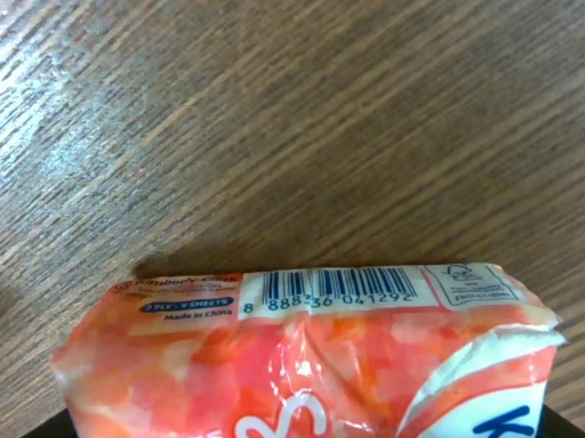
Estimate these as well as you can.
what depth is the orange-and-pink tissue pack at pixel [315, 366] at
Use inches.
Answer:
Depth: 2.4 inches.
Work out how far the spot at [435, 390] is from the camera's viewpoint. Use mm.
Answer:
The camera is 61 millimeters from the spot at [435, 390].
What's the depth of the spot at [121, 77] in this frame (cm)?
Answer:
The depth is 7.0 centimeters.
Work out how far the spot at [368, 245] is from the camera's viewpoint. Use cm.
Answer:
I'd say 8.3 centimeters.
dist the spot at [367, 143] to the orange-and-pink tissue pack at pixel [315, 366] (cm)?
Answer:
3.8 centimeters or so.
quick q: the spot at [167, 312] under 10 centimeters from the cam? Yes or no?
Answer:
yes
